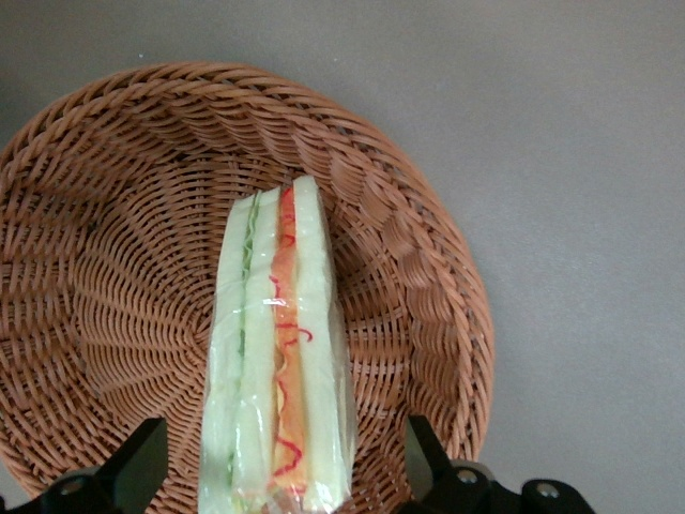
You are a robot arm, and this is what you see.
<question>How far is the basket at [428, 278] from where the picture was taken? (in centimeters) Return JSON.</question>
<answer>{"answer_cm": 19.8}</answer>
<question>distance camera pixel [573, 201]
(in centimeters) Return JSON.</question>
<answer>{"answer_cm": 22.5}</answer>
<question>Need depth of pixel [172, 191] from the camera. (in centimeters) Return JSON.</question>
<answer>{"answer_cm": 23.9}</answer>
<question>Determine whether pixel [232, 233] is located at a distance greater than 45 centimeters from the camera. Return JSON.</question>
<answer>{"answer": false}</answer>
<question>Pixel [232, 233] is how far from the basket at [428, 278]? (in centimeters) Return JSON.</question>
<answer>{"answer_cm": 9.6}</answer>
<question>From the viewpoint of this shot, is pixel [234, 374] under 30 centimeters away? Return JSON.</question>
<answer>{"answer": true}</answer>
